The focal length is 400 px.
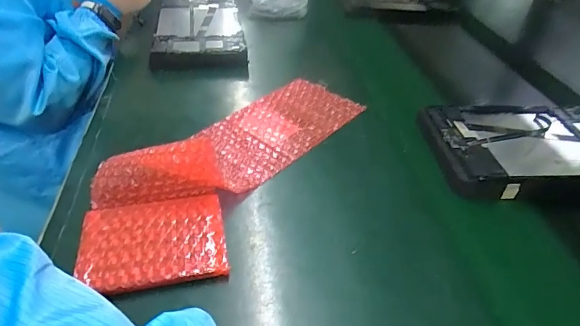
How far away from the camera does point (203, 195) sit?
39.3cm

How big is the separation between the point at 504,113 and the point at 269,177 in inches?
13.23

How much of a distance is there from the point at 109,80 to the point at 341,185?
0.393 meters

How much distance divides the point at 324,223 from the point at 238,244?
8.5 cm

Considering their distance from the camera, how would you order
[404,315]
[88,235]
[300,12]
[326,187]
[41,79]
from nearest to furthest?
1. [404,315]
2. [88,235]
3. [326,187]
4. [41,79]
5. [300,12]

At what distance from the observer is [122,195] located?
0.385 metres

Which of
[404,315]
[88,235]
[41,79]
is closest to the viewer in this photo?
[404,315]

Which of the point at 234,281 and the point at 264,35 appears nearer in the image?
the point at 234,281

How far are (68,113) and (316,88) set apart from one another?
370 millimetres

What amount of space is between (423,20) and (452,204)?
621mm

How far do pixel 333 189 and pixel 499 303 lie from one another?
177 mm

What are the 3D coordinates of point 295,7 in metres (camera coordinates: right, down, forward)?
(0.010, -0.323, 0.824)

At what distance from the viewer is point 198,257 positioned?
33.9 cm

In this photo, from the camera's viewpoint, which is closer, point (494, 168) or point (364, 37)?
point (494, 168)

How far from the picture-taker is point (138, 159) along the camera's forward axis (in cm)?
38.2

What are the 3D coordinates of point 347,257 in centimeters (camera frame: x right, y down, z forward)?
(5.1, 8.5, 36.0)

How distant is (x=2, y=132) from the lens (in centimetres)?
58.5

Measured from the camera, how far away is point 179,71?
2.020 feet

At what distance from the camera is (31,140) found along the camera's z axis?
598 mm

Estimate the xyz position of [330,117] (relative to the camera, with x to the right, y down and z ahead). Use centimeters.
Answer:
(5.3, -6.1, 52.8)

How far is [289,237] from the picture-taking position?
0.374 meters

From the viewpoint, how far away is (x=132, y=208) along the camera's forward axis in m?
0.382

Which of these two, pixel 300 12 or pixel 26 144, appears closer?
pixel 26 144
